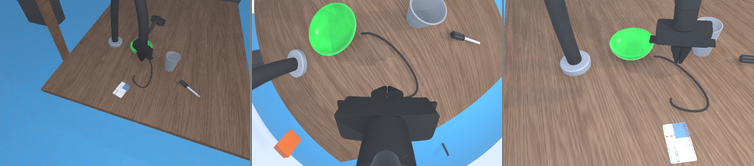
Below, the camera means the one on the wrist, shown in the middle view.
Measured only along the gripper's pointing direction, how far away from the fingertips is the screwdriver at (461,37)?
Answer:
Around 8.7 cm forward.
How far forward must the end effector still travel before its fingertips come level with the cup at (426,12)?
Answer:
It's 8.7 cm.
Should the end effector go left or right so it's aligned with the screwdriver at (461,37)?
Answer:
Right, that's it.
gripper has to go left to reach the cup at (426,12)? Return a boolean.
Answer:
False
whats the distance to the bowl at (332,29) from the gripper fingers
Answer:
I'd put it at 21.9 cm.
